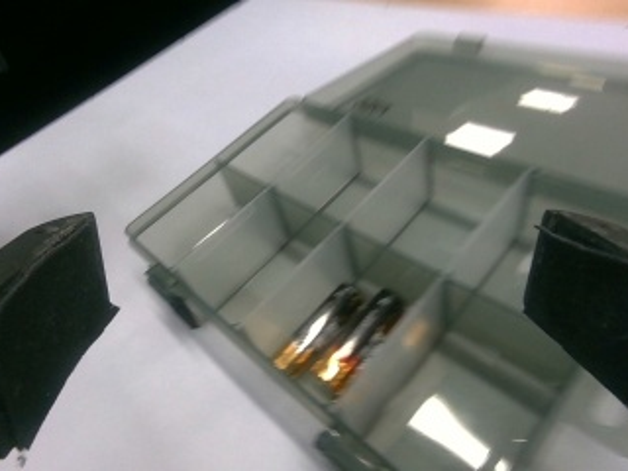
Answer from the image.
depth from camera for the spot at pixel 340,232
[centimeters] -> 18.3
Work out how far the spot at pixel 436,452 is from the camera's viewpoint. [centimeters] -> 15.8
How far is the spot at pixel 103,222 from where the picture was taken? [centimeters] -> 29.1
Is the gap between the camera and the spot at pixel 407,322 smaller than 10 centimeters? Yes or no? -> no
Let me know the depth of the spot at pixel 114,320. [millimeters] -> 230
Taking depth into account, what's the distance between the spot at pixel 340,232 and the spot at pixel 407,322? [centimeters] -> 5.1
